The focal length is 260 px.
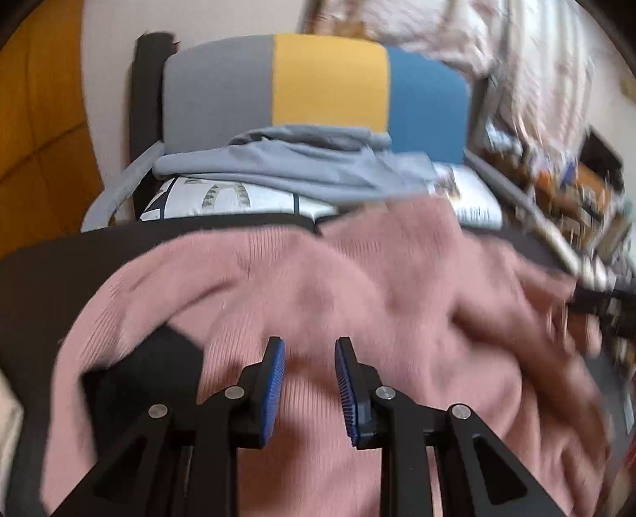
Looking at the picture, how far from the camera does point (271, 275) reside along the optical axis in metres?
0.199

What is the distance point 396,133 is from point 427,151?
5.75 inches

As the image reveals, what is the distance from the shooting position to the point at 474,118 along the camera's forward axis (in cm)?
97.4

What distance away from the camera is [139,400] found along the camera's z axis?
144 mm

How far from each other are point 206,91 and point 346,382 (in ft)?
2.852

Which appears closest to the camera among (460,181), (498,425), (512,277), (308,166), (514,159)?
(498,425)

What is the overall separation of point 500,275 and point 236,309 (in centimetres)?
30.1

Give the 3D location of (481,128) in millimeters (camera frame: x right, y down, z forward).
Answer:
(815, -664, 967)

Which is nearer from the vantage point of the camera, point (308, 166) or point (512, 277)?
point (512, 277)

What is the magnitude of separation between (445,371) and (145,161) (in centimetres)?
81.5

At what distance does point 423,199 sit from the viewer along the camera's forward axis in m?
0.235

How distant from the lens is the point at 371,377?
83 mm

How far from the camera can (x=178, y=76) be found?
0.580 m

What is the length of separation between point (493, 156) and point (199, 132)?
134.3 cm

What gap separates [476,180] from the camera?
770 mm

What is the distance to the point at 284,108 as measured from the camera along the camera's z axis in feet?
2.272

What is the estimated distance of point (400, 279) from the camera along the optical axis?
0.194 m

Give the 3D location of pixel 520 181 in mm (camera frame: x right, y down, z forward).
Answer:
(1002, -402, 934)

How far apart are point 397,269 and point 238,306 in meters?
0.127

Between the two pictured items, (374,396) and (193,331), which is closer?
(374,396)

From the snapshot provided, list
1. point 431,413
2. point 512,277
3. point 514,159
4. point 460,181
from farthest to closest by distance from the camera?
point 514,159
point 460,181
point 512,277
point 431,413

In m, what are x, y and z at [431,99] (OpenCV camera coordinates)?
(0.415, -0.584, 0.736)

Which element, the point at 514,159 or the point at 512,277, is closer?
the point at 512,277
